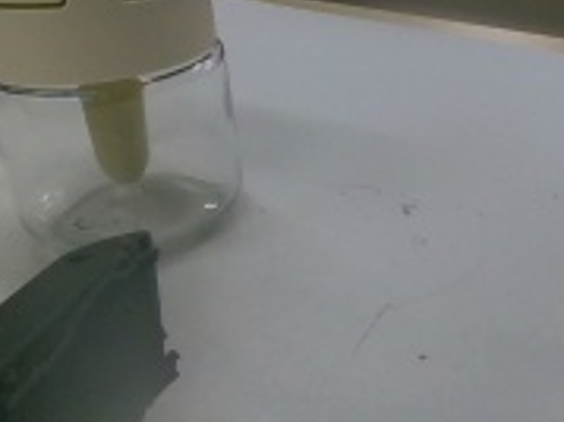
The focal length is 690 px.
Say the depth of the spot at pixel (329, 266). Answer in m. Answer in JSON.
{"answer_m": 0.246}
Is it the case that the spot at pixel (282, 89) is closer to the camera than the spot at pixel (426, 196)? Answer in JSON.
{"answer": false}
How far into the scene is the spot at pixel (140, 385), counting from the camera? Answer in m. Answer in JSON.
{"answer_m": 0.088}
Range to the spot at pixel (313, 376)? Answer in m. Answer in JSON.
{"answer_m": 0.199}
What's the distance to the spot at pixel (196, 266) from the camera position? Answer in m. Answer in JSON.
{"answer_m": 0.255}
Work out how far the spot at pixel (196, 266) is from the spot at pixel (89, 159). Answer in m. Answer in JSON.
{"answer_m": 0.052}
